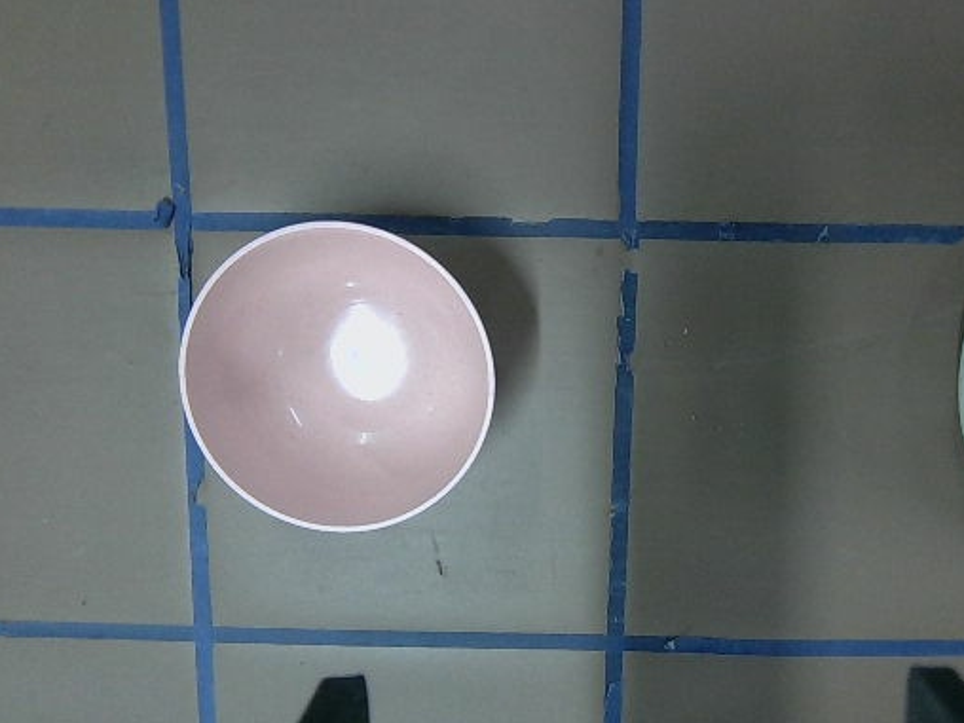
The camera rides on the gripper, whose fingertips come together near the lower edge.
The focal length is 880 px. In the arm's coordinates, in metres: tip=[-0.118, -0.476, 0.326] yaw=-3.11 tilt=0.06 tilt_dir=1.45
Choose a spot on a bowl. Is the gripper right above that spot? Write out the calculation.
Bowl: at (338, 378)
Where the gripper would land: (591, 386)
Error right in the picture ≈ -0.138 m
Error up in the picture ≈ 0.005 m
Picture right, in the arm's axes = (cos(yaw), sin(yaw)) = (cos(-3.11), sin(-3.11)) = (-1.000, -0.032)
Picture up, in the arm's axes = (-sin(yaw), cos(yaw)) = (0.032, -1.000)
Move = error right * picture right + error up * picture up = -0.138 * (-1.000, -0.032) + 0.005 * (0.032, -1.000) = (0.138, -0.001) m
Target = tip + move = (-0.118, -0.476) + (0.138, -0.001) = (0.020, -0.477) m
Length of the move = sqrt(0.138^2 + (-0.001)^2) = 0.138 m
Lined up (within 0.02 m)? 0.138 >= 0.02, so no
